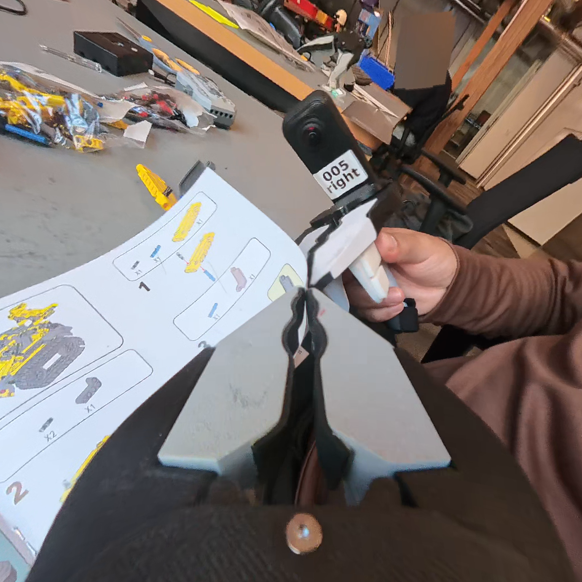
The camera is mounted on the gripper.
The estimated depth of the spot at pixel (x=477, y=516) from the camera is 50 millimeters.
By my estimate, the spot at pixel (x=222, y=200) is 210 millimeters from the camera.
The scene depth at the spot at pixel (x=52, y=265) is 206 millimeters.
Measured point to point, the spot at pixel (x=2, y=164) and the spot at pixel (x=306, y=25) are 5614 millimeters apart.
Of the two, the spot at pixel (x=2, y=164) and the spot at pixel (x=531, y=249), the farther is the spot at pixel (x=531, y=249).
